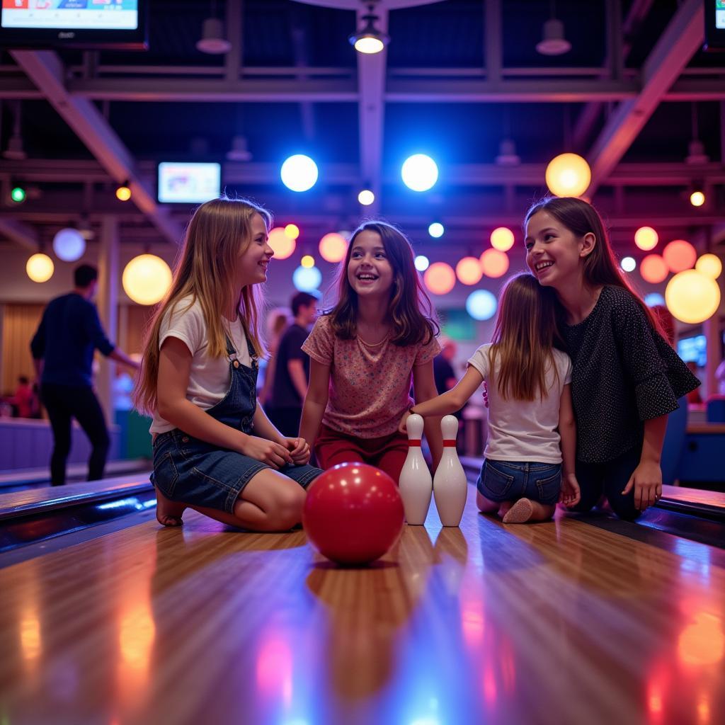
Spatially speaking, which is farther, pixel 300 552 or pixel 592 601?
pixel 300 552

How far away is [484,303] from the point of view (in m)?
9.19

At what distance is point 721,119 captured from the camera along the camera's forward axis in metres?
7.54

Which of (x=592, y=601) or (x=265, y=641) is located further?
(x=592, y=601)

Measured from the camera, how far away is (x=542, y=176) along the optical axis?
817 centimetres

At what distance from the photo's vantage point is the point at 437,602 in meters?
1.29

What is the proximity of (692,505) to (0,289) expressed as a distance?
11986 mm

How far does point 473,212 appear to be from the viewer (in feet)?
30.2

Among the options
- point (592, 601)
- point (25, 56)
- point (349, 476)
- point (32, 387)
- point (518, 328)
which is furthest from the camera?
point (32, 387)

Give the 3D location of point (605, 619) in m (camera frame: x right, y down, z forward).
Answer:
(0.38, 0.40, 1.18)

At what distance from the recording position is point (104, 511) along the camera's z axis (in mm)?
2625

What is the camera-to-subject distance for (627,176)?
827 cm

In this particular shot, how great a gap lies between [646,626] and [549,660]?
0.83 ft

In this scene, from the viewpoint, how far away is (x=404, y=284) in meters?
2.70

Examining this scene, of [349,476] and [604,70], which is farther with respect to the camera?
[604,70]

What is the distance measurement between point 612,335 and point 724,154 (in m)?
6.05

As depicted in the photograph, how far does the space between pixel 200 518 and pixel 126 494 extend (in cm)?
52

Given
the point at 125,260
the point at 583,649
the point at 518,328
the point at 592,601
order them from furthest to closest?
the point at 125,260 > the point at 518,328 > the point at 592,601 > the point at 583,649

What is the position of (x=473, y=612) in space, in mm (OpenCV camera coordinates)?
(177, 400, 1224)

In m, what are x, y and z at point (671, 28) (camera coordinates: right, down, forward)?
(2.11, -2.28, 5.22)

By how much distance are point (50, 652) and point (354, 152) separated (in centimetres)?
857

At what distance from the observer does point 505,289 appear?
256cm

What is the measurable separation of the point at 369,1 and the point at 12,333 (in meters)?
9.98
